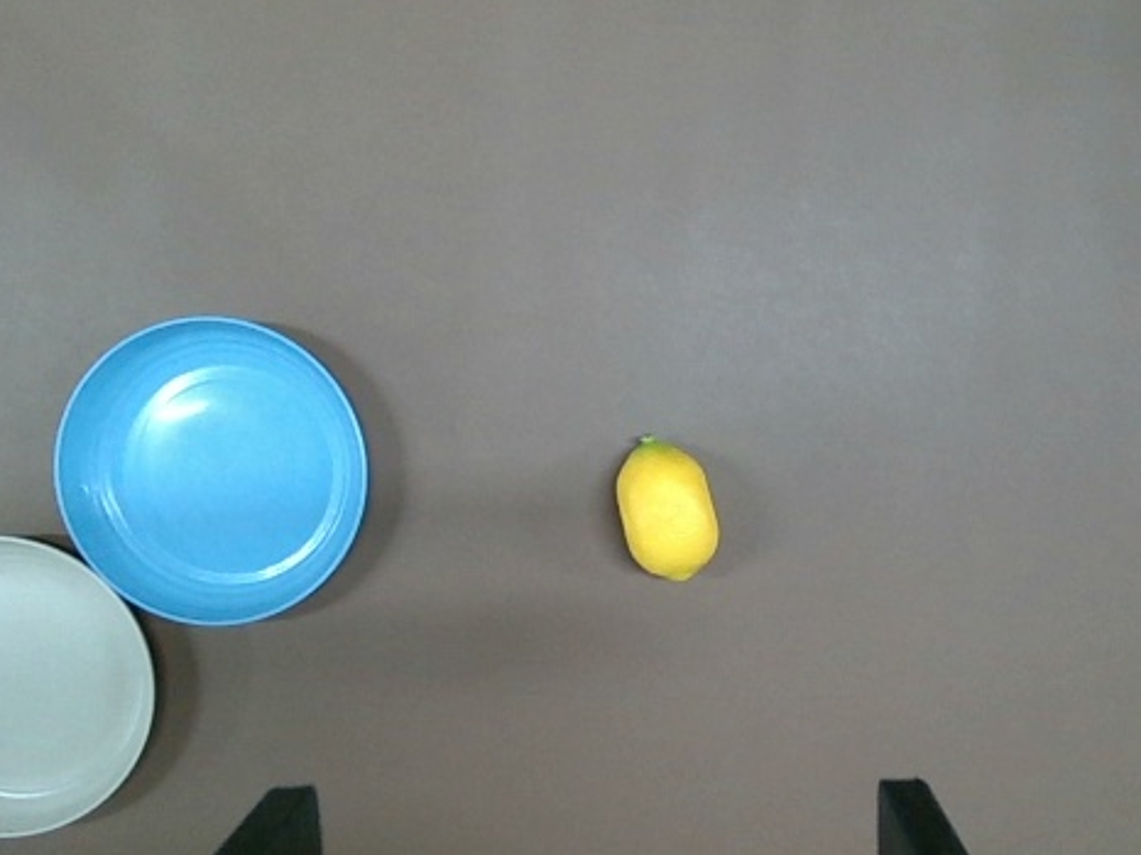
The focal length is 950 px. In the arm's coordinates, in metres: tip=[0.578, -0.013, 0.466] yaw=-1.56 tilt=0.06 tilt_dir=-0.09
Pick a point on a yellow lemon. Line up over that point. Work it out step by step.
Yellow lemon: at (662, 483)
Where the gripper would land: (636, 507)
Offset right in the picture ≈ 0.016 m
Offset up in the picture ≈ 0.015 m
Picture right, in the arm's axes = (cos(yaw), sin(yaw)) = (cos(-1.56), sin(-1.56)) = (0.011, -1.000)
Picture up, in the arm's axes = (-sin(yaw), cos(yaw)) = (1.000, 0.011)
Move = offset right * picture right + offset up * picture up = 0.016 * (0.011, -1.000) + 0.015 * (1.000, 0.011) = (0.015, -0.016) m
Target = tip + move = (0.578, -0.013) + (0.015, -0.016) = (0.593, -0.029) m
Distance to move = sqrt(0.015^2 + (-0.016)^2) = 0.022 m
Lined up before the move (within 0.02 m)? 0.022 >= 0.02, so no
